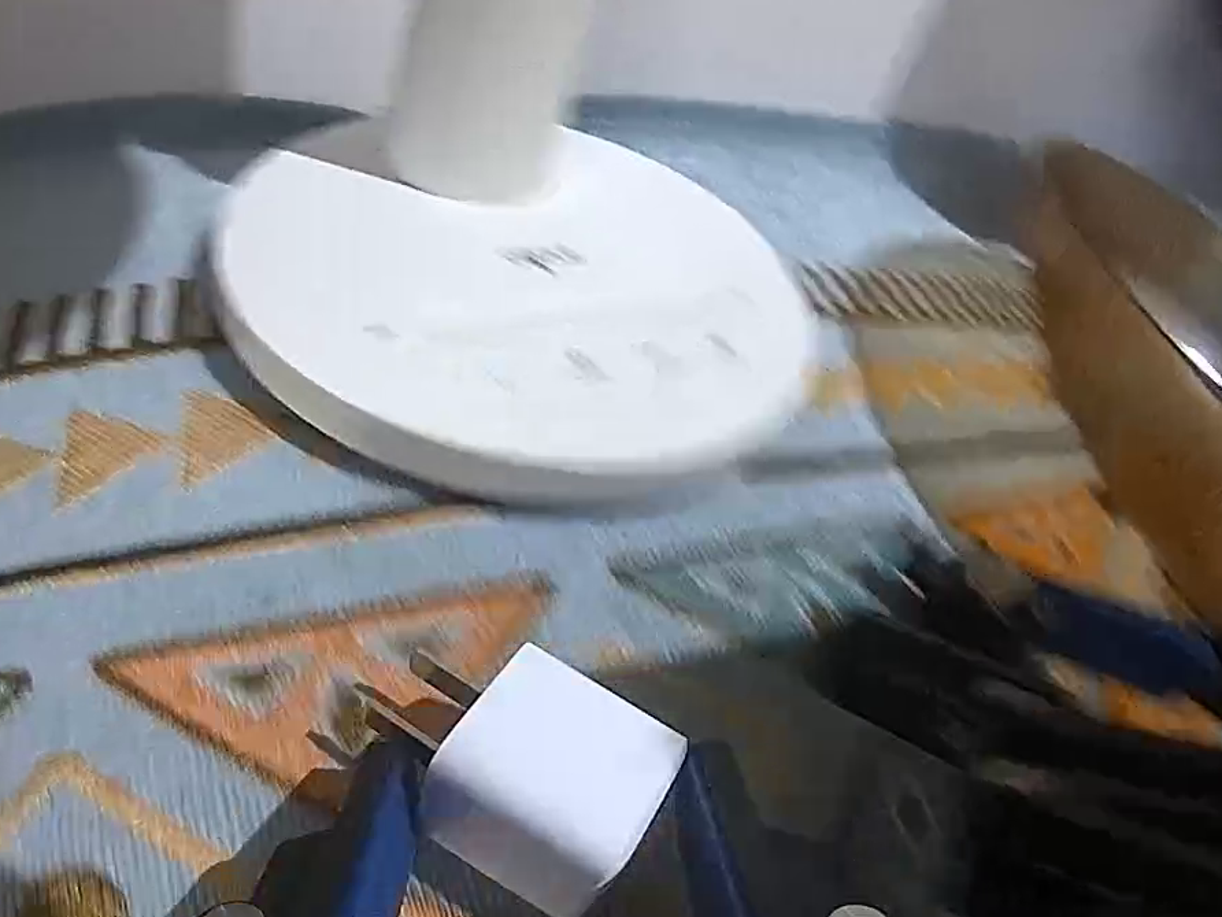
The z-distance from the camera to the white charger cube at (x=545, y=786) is 0.107 m.
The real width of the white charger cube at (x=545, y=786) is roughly 0.029 m.
